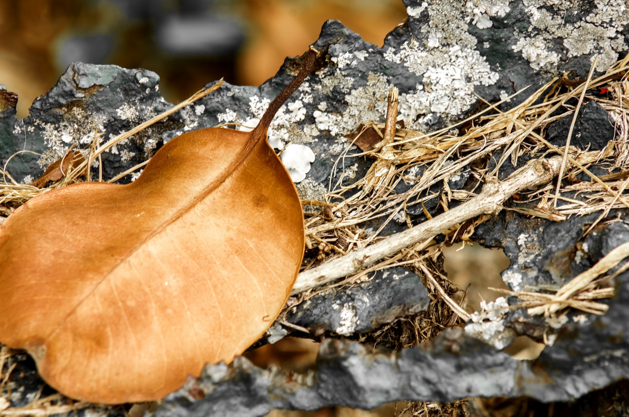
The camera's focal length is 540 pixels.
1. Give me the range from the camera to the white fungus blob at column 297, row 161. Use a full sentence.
The estimated depth of the white fungus blob at column 297, row 161 from the camera is 11.1 centimeters.
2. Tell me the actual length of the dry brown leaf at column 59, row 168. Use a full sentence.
Tip to tip, the dry brown leaf at column 59, row 168 measures about 1.2 centimeters.
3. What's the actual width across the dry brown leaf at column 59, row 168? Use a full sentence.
The estimated width of the dry brown leaf at column 59, row 168 is 0.4 centimeters.
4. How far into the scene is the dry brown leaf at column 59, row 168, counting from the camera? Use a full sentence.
In camera coordinates, the dry brown leaf at column 59, row 168 has a depth of 11.0 centimeters.
